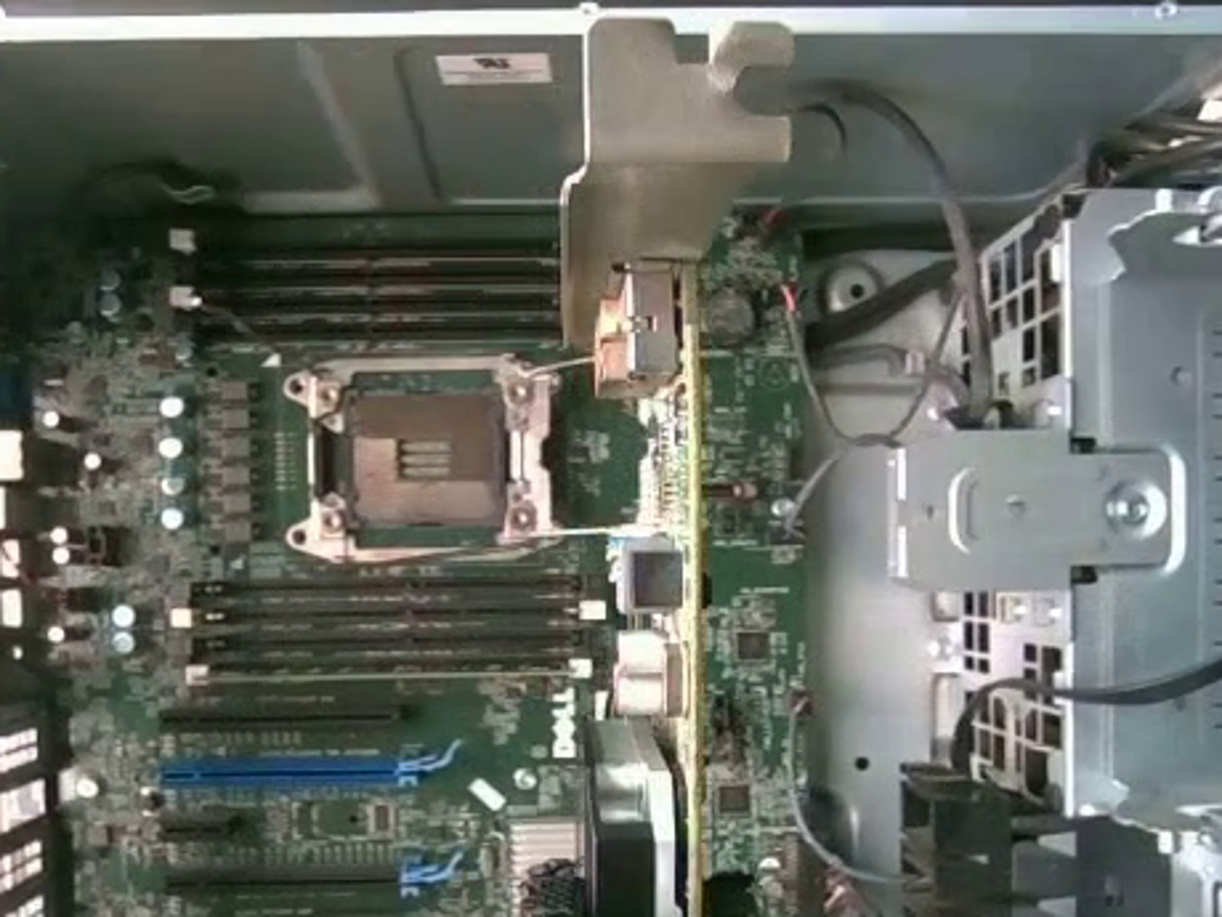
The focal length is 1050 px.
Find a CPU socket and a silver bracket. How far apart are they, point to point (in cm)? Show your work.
CPU socket: pixel (421, 442), depth ≈ 39.1 cm
Silver bracket: pixel (994, 509), depth ≈ 31.8 cm
Gap across the image ≈ 18.8 cm
Depth gap = 39.1 - 31.8 = 7.3 cm
Total distance = √(gap across the image² + depth gap²) = √(18.8² + 7.3²) = 20.2 cm
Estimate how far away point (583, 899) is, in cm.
14.0
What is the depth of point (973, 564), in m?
0.32
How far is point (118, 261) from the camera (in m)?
0.39
